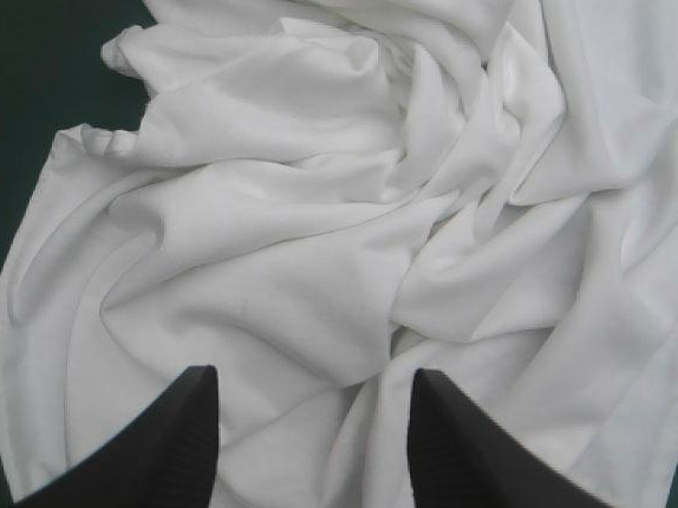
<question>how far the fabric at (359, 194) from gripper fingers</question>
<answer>Around 12.2 cm.</answer>
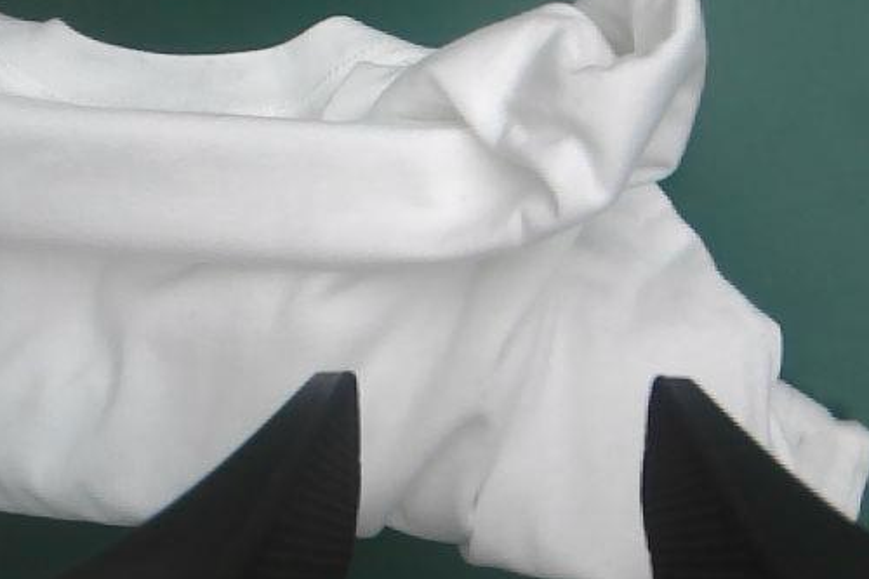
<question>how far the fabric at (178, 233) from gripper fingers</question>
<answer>Around 11.7 cm.</answer>
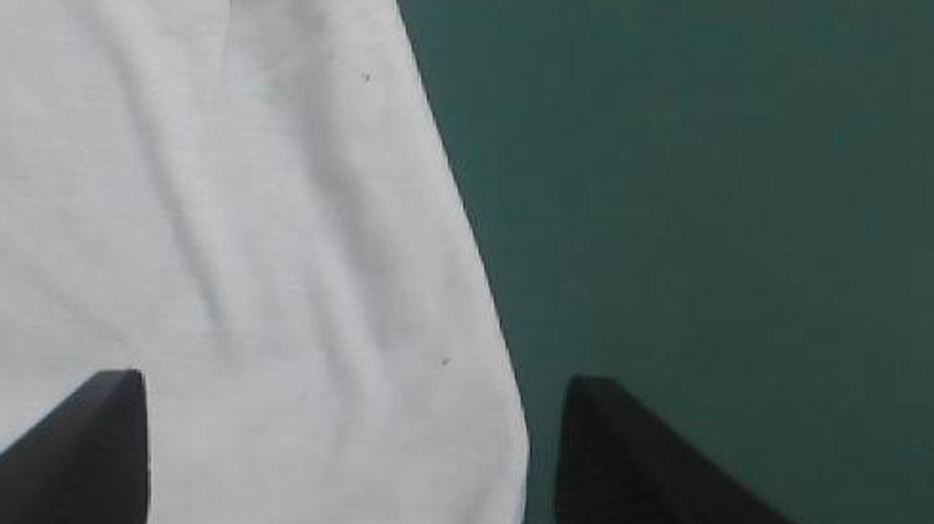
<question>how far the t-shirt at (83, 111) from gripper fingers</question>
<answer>Around 28.2 cm.</answer>
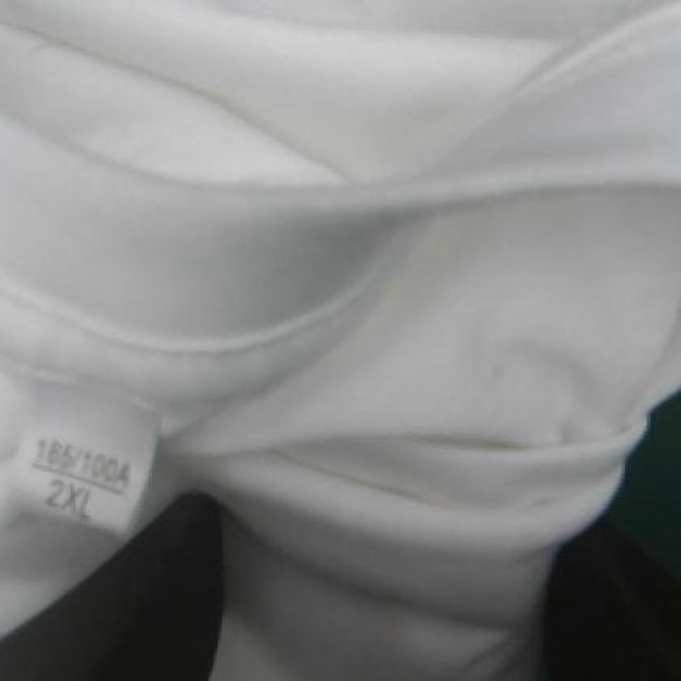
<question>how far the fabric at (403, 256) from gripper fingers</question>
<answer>Around 4.7 cm.</answer>
